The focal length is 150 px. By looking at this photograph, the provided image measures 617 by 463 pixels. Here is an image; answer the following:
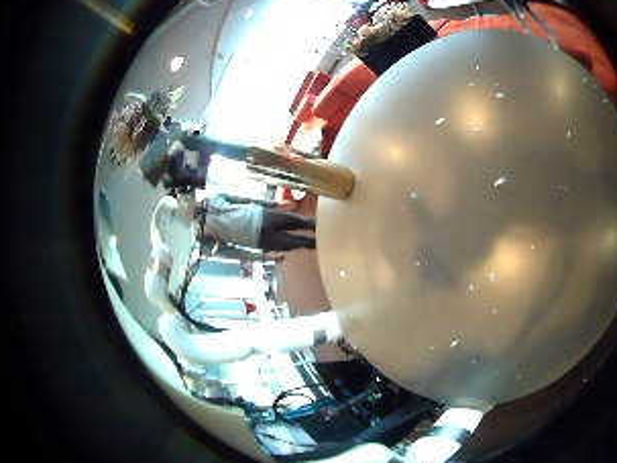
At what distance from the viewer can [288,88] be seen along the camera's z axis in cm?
340.0

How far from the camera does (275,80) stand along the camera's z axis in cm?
311.9

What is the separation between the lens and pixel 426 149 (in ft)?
0.619

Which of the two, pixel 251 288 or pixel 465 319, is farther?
pixel 251 288

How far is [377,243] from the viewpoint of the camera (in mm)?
306

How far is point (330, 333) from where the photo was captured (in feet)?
1.429

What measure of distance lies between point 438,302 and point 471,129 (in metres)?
0.292

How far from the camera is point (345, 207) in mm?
428

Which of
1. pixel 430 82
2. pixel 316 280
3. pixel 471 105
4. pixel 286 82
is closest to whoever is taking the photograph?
pixel 471 105

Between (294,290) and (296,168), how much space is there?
304.8 centimetres

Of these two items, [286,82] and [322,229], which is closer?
[322,229]

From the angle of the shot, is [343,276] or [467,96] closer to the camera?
[467,96]

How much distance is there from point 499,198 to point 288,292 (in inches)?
145.94

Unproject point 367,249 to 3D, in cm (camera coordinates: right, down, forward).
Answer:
(13.1, 4.6, 33.5)

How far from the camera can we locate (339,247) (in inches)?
17.67

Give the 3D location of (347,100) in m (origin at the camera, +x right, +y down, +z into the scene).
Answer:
(0.269, -1.244, 1.119)

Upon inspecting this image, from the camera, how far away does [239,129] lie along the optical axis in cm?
384.2

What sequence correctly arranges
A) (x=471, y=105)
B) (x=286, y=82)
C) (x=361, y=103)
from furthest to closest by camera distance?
(x=286, y=82) > (x=361, y=103) > (x=471, y=105)

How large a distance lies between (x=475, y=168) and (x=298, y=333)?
549mm

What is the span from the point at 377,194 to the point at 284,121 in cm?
503.8

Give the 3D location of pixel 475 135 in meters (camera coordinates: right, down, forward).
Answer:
(0.235, -0.139, 0.101)

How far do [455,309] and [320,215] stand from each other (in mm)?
491

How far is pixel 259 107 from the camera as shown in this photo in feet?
11.791
